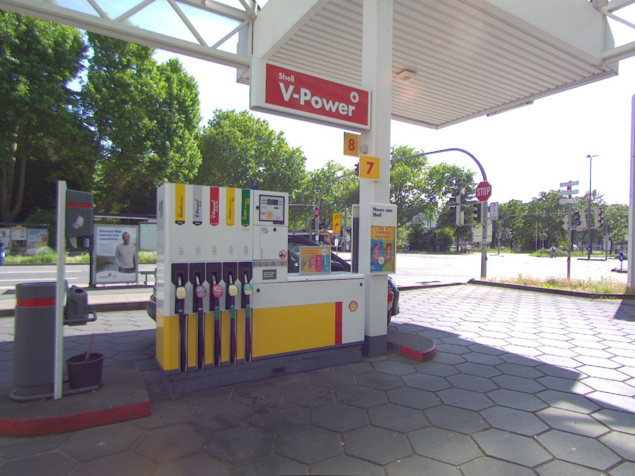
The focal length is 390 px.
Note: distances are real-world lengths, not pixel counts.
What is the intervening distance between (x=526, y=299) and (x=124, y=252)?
1213 centimetres

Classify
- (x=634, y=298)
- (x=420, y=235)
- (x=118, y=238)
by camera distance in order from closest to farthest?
(x=634, y=298), (x=118, y=238), (x=420, y=235)

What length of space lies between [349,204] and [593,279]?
10208 millimetres

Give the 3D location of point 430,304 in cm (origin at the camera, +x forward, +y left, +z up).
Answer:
(924, -267, -152)

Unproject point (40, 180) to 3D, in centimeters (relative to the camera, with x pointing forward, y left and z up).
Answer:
(3979, 2828, 563)

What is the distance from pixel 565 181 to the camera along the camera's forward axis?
56.9 ft

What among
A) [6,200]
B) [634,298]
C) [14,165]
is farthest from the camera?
[14,165]

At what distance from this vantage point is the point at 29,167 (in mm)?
39548

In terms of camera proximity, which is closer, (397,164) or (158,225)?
(158,225)

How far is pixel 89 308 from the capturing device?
813cm

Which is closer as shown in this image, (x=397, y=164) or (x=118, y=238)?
(x=118, y=238)

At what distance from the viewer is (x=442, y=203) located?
6623 centimetres

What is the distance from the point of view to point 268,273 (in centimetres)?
414

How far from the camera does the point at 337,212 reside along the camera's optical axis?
17978 mm

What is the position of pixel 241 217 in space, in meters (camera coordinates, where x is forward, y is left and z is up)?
(3.99, 0.78, 0.21)

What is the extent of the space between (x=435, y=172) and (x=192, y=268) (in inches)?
2894

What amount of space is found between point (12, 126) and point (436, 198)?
63.0 meters

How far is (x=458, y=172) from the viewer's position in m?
66.3

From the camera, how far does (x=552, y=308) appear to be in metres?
8.86

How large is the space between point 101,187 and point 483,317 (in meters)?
38.6

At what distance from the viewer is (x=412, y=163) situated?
6983 centimetres

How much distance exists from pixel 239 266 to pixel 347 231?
1.73 m

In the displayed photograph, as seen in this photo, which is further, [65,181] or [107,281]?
[65,181]
